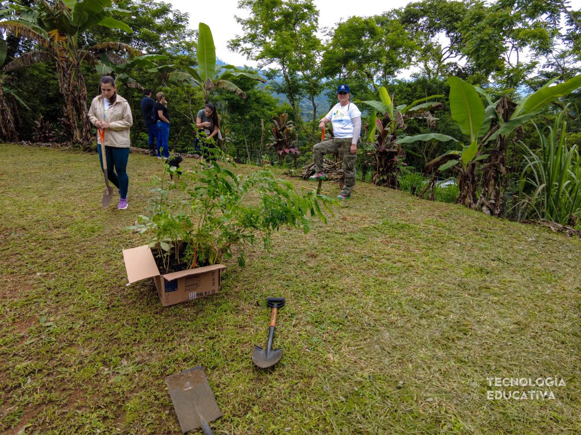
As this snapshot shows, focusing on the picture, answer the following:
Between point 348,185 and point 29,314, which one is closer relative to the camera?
point 29,314

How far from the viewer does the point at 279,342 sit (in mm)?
1894

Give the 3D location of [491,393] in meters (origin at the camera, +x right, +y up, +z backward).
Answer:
(1.07, -0.94, -1.58)

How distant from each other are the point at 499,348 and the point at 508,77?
1358 centimetres

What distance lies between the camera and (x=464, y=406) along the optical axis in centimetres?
150

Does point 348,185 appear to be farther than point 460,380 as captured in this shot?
Yes

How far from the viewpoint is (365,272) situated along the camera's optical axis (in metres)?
2.77

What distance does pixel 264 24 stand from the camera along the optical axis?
12539mm

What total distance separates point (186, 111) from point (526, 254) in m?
15.4

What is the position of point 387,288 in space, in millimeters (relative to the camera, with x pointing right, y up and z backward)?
(822, -601, -2523)

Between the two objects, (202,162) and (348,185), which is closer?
(202,162)

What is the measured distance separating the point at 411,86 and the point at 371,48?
4436 mm

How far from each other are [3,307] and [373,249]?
3.17 metres

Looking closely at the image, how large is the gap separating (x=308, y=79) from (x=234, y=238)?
1259 centimetres

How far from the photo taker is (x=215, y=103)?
13578 millimetres

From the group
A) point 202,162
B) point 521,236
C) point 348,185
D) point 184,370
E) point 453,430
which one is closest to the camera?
point 453,430

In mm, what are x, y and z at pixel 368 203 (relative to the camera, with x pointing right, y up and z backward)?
(1344, 249, -5113)

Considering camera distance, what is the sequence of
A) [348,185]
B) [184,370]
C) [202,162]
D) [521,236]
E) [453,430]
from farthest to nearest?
[348,185] > [521,236] > [202,162] > [184,370] > [453,430]

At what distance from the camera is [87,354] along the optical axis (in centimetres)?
175

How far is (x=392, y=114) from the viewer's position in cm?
626

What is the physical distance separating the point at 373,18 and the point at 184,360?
14131 mm

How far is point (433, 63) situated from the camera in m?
16.0

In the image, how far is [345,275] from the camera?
107 inches
